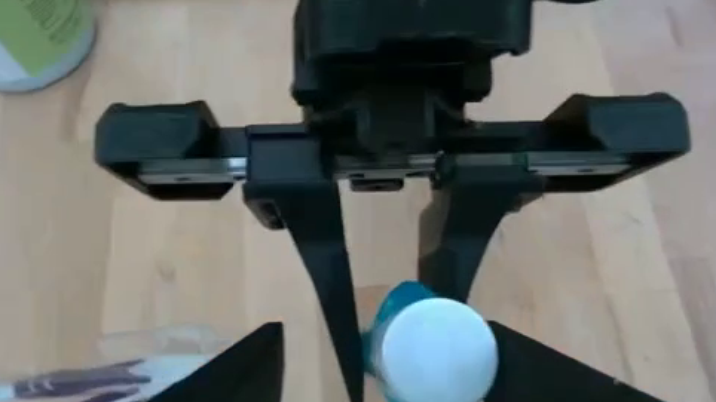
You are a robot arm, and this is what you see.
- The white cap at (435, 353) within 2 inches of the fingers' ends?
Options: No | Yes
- Yes
